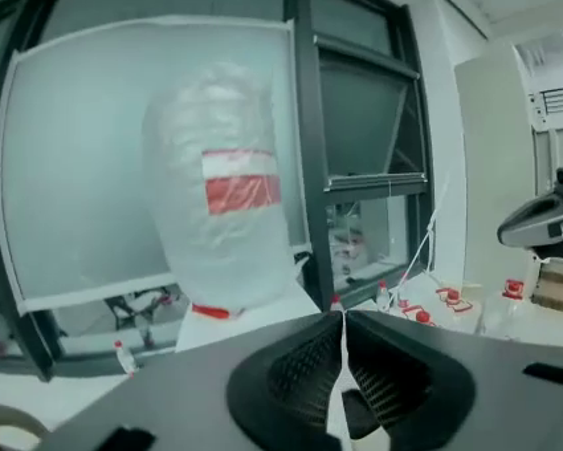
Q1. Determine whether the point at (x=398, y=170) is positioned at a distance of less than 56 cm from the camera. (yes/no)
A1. no

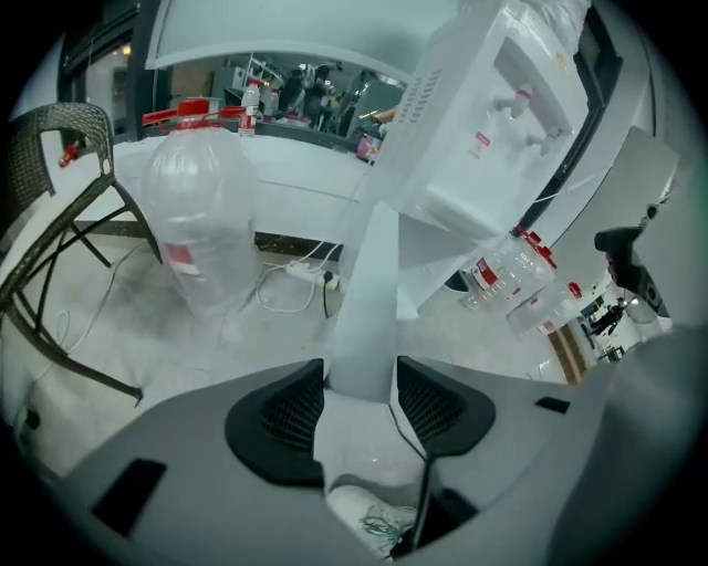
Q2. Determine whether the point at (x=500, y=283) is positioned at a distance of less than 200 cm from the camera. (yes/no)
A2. yes

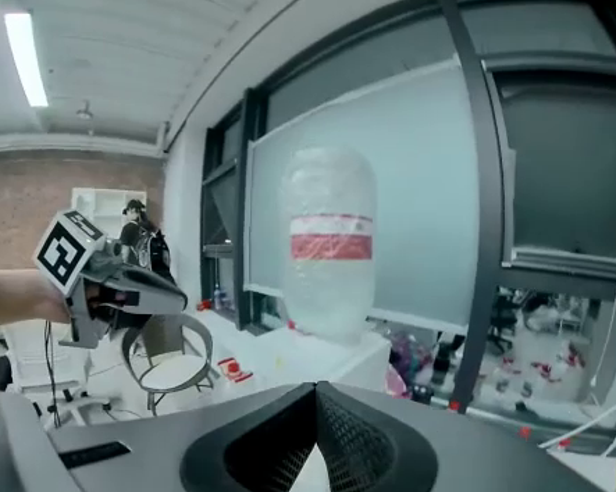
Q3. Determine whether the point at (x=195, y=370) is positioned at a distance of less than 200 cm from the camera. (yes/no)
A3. yes

